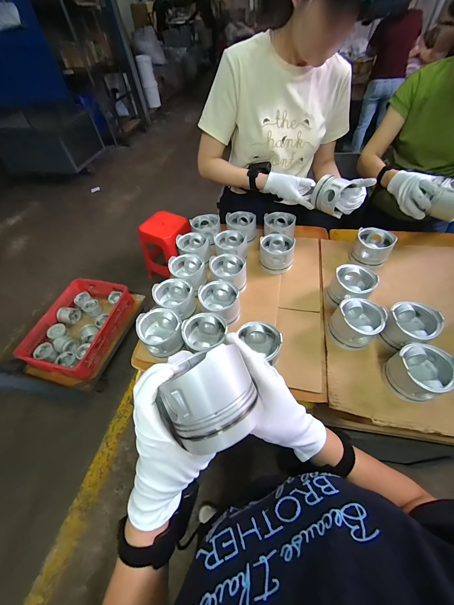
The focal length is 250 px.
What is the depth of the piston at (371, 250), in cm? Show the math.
Edge pixels: (380, 229), (367, 267)
True size ≈ 12.2 cm
Size in the image = √((380 − 367)² + (267 − 229)²) = 40 px
Depth = focal length × true size / size in the image = 250 × 12.2 / 40 = 76.2 cm
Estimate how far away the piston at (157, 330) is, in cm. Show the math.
Edge pixels: (159, 307), (159, 358)
True size ≈ 12.2 cm
Size in the image = 358 − 307 = 51 px
Depth = focal length × true size / size in the image = 250 × 12.2 / 51 = 59.8 cm
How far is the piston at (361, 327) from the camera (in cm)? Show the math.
Edge pixels: (328, 323), (385, 323)
True size ≈ 13.8 cm
Size in the image = 385 − 328 = 57 px
Depth = focal length × true size / size in the image = 250 × 13.8 / 57 = 60.5 cm
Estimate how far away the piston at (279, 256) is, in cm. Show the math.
Edge pixels: (277, 233), (277, 274)
True size ≈ 12.8 cm
Size in the image = 274 − 233 = 41 px
Depth = focal length × true size / size in the image = 250 × 12.8 / 41 = 78.0 cm
